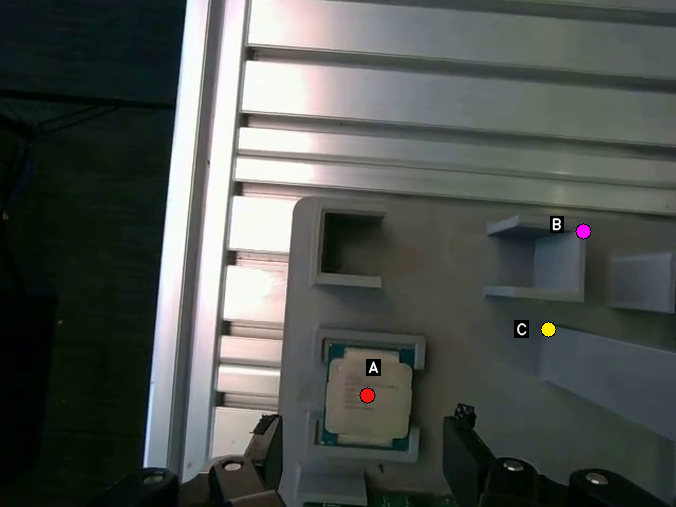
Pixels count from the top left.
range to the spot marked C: 23 cm
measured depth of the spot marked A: 21 cm
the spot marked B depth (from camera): 19 cm
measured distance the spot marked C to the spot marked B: 6 cm
